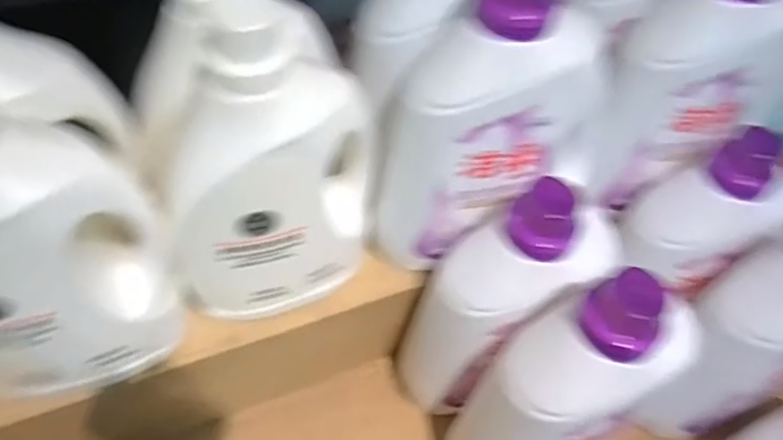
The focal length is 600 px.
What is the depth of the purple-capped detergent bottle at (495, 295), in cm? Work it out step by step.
Endpoints: (404, 386), (601, 209)
Physical span ≈ 27.2 cm
Span in the image = √((601 − 404)² + (386 − 209)²) = 265 px
Distance = focal length × physical span / span in the image = 600 × 27.2 / 265 = 61.6 cm
